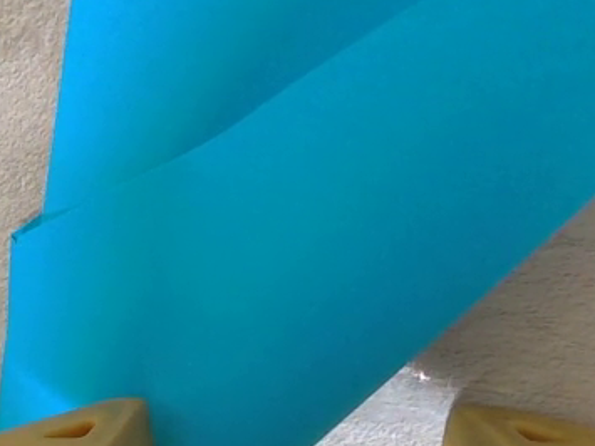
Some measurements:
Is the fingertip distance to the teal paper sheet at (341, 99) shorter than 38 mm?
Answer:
No.
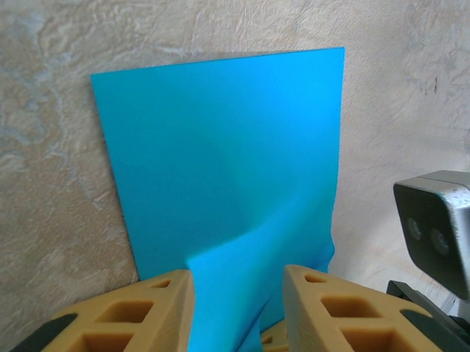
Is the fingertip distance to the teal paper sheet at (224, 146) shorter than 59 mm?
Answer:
Yes.
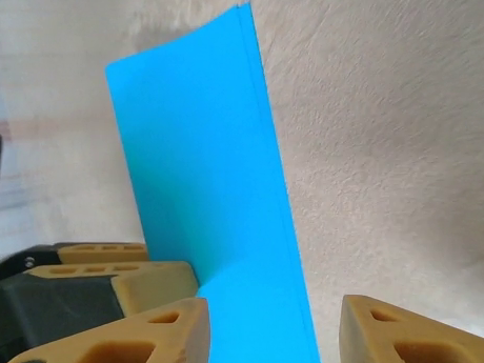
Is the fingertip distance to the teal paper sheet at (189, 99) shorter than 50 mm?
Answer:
No.
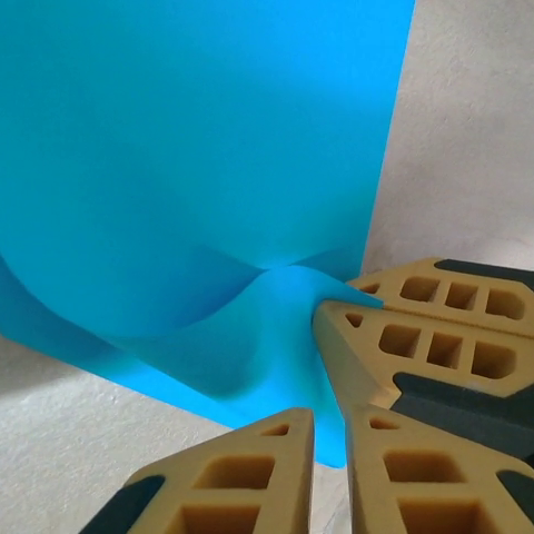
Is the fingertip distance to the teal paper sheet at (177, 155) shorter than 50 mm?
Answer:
No.
